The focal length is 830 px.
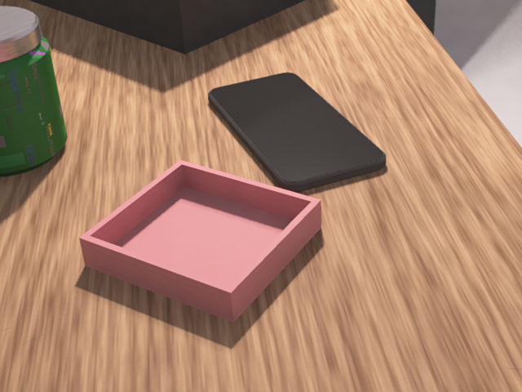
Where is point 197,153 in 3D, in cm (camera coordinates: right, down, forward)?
(-4.5, -3.0, 58.9)

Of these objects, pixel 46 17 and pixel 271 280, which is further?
pixel 46 17

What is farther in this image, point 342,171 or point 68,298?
point 342,171

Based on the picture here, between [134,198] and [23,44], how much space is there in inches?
5.10

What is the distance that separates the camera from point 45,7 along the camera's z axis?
86.0 centimetres

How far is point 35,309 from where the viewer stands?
455 millimetres

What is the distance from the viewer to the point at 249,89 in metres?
0.654

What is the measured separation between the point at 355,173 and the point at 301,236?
0.279ft

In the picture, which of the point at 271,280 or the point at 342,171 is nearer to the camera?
the point at 271,280

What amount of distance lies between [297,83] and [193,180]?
0.523ft

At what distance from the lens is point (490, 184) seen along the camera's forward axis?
1.761 ft

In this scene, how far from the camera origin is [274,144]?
22.73 inches

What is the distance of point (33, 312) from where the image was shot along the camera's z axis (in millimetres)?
453

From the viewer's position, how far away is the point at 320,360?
41.1 centimetres

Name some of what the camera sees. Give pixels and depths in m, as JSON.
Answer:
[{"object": "tray", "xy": [203, 238], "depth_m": 0.498}]

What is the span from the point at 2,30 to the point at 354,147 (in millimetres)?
246

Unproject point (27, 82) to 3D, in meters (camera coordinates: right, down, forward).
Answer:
(-0.153, -0.075, 0.547)

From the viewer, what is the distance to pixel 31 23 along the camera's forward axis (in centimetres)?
55.2
